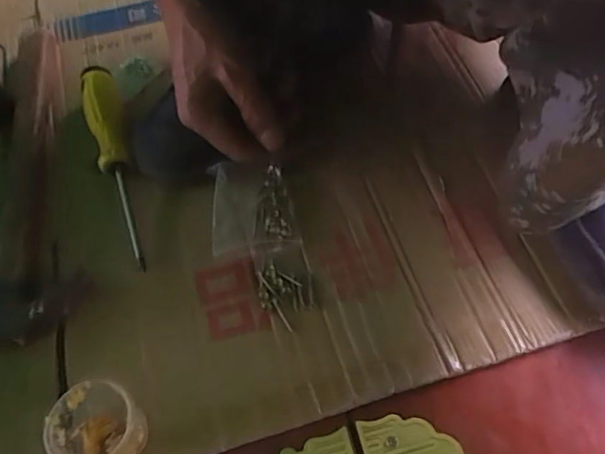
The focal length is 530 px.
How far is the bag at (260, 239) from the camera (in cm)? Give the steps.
Opposite edges: (241, 165), (286, 328)
True span across the line of sight ≈ 13.1 cm
Apparent span = sqrt((286 - 241)^2 + (328 - 165)^2) = 169 px
Distance = focal length * true span / apparent span = 530 * 13.1 / 169 = 41.1 cm
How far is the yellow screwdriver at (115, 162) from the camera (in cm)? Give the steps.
Opposite edges: (98, 66), (139, 270)
True span across the line of sight ≈ 17.4 cm
Apparent span = sqrt((139 - 98)^2 + (270 - 66)^2) = 208 px
Distance = focal length * true span / apparent span = 530 * 17.4 / 208 = 44.3 cm
